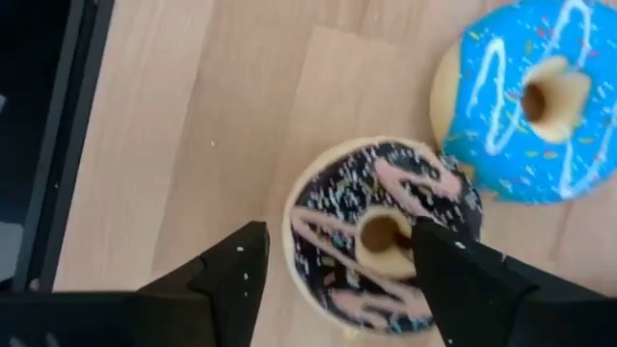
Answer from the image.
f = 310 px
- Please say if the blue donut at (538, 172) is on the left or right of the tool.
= right
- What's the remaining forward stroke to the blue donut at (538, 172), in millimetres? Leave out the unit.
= 16
